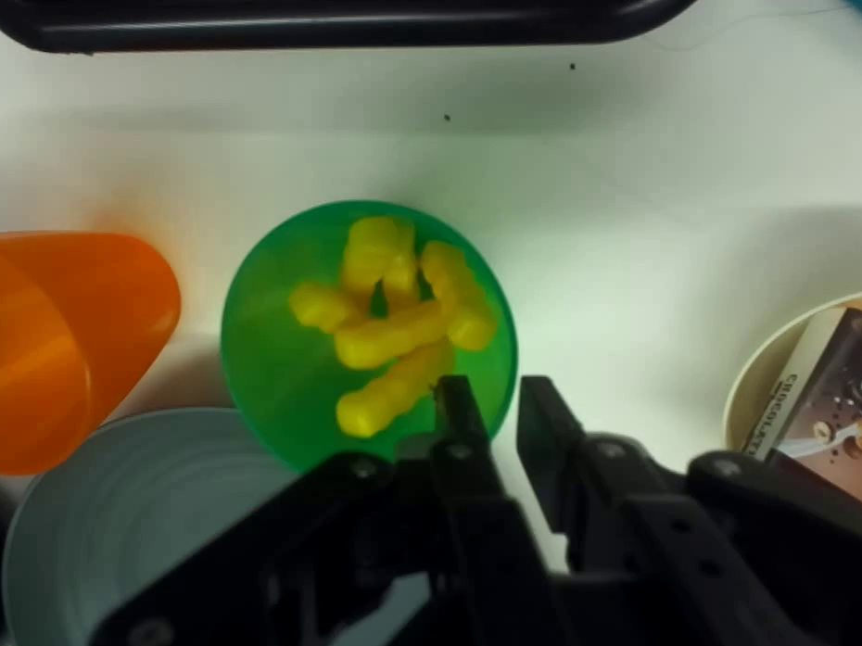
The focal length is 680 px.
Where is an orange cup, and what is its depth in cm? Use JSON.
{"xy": [27, 318], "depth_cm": 26.6}
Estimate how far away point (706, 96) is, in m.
0.209
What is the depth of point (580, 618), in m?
0.087
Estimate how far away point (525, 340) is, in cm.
25.1
